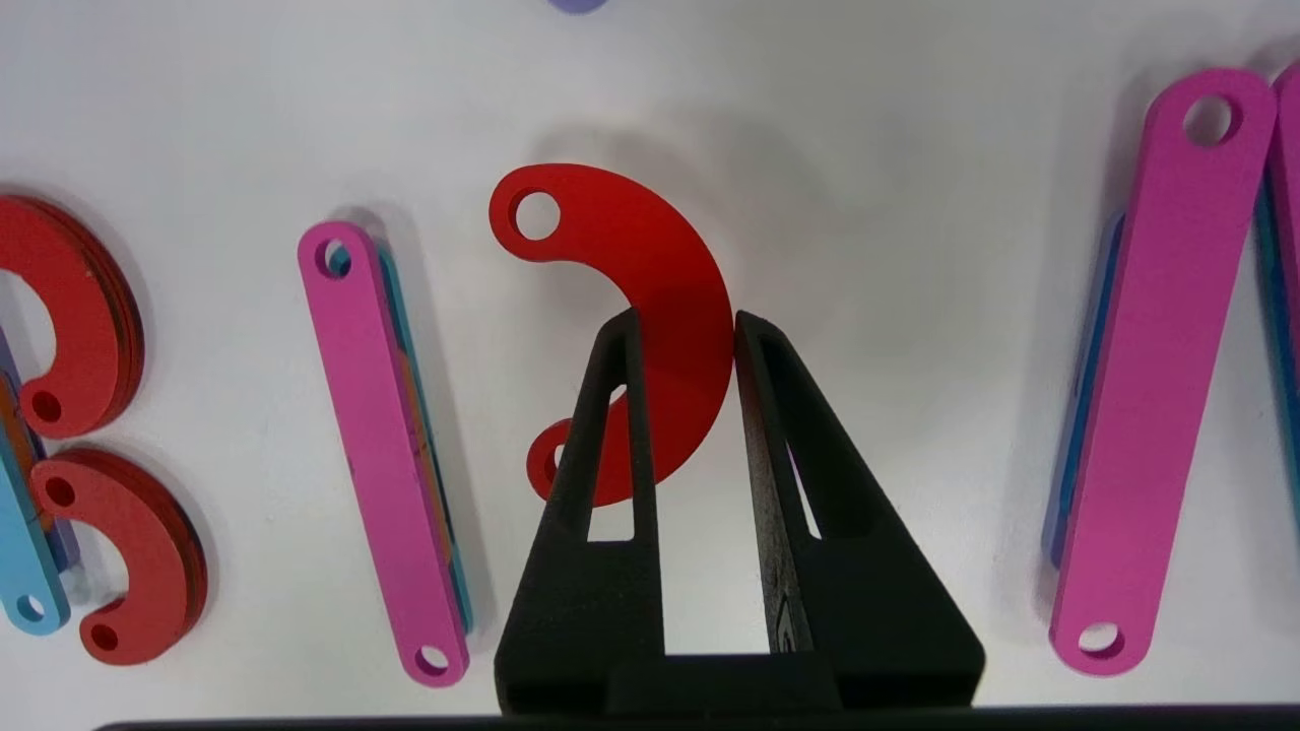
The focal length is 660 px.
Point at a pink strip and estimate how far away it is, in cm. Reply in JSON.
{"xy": [345, 297], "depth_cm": 16.0}
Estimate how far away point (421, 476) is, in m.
0.172
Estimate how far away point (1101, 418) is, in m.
0.137
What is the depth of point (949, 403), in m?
0.152
